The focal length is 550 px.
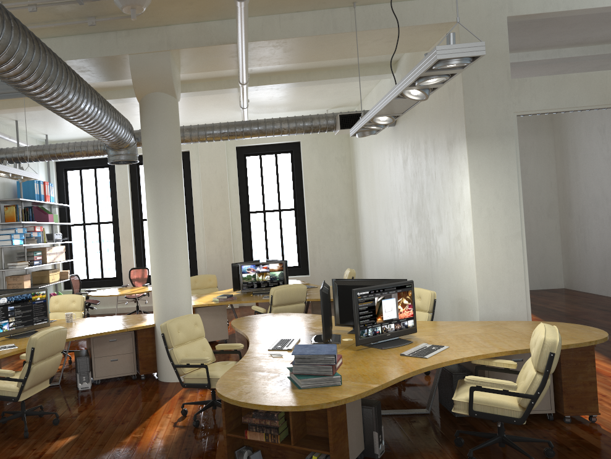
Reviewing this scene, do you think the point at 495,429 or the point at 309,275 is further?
the point at 309,275

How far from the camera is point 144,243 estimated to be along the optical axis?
1353cm

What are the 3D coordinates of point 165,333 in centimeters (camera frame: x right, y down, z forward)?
(-139, 104, 536)

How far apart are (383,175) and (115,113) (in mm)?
5369

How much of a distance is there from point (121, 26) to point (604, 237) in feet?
35.2

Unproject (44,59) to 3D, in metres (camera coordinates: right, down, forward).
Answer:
(-2.32, -1.54, 4.60)

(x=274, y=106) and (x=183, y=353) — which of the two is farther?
(x=274, y=106)

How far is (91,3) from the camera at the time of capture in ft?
18.4

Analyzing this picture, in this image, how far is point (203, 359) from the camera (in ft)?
16.8

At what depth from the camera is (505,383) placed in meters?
4.26

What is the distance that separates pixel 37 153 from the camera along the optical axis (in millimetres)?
9633

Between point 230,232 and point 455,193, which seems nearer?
point 455,193

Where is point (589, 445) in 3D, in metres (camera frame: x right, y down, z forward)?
(2.20, 1.71, 4.85)

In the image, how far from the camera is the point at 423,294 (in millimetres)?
7050

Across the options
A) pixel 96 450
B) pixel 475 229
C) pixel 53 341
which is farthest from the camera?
pixel 475 229

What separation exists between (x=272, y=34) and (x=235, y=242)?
7.44 m

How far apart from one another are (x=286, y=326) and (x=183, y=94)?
4.89m

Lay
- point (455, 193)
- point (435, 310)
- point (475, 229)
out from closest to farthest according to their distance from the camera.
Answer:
point (475, 229) < point (455, 193) < point (435, 310)

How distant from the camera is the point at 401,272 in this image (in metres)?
10.0

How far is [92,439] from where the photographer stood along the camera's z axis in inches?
193

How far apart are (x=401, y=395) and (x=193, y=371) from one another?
7.47 feet

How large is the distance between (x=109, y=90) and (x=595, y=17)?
7.22 metres

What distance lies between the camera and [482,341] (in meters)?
5.33
